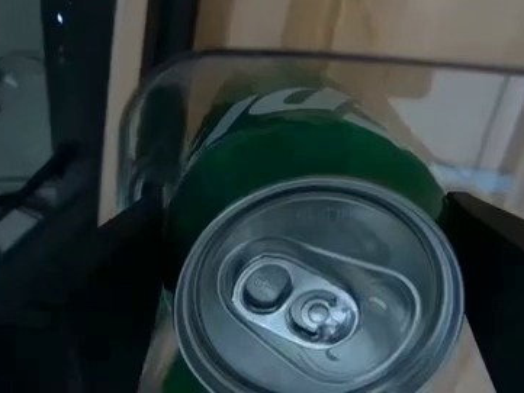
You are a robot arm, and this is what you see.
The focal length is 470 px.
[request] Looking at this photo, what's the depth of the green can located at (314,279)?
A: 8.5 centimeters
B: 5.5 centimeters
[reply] A
